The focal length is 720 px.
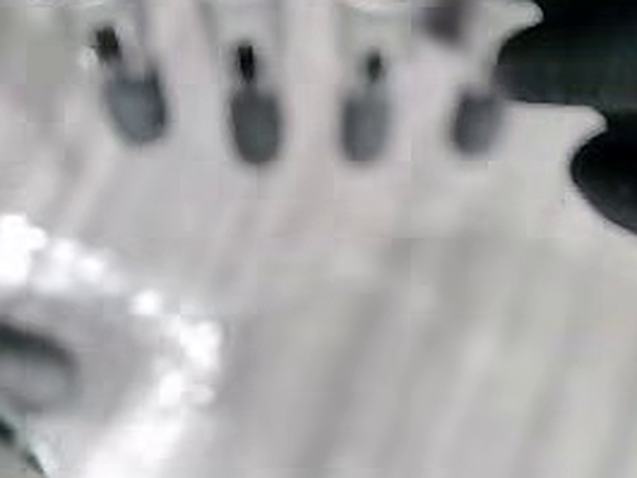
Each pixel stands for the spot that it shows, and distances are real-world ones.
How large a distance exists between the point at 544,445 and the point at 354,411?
6.88 inches

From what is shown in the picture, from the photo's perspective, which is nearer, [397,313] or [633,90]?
[633,90]

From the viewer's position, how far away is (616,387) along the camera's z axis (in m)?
0.651

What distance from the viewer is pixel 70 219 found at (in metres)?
0.540

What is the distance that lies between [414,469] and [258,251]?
22.2 centimetres

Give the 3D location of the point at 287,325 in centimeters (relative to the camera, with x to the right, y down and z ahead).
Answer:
(-2.5, 7.0, 57.6)

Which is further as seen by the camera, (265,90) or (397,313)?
(397,313)

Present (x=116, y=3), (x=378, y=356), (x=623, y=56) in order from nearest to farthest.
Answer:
1. (x=623, y=56)
2. (x=116, y=3)
3. (x=378, y=356)

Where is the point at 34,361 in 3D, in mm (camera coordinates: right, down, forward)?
(-210, 91, 521)

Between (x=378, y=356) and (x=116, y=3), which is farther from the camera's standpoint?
(x=378, y=356)

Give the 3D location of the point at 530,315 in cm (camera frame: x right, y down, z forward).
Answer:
(18.2, 6.8, 63.5)

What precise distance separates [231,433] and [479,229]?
270mm

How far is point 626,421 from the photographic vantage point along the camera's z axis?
25.61 inches

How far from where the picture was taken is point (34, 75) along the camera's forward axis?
54.6cm

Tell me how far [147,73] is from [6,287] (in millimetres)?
425

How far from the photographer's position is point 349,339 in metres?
0.589

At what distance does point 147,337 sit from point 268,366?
0.097 meters

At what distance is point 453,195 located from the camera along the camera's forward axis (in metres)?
0.626

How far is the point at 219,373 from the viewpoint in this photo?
0.558 meters

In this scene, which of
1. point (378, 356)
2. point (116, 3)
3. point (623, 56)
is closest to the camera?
point (623, 56)

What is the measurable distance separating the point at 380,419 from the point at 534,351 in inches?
5.92

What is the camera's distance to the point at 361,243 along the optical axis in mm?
600

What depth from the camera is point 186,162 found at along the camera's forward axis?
1.864 feet
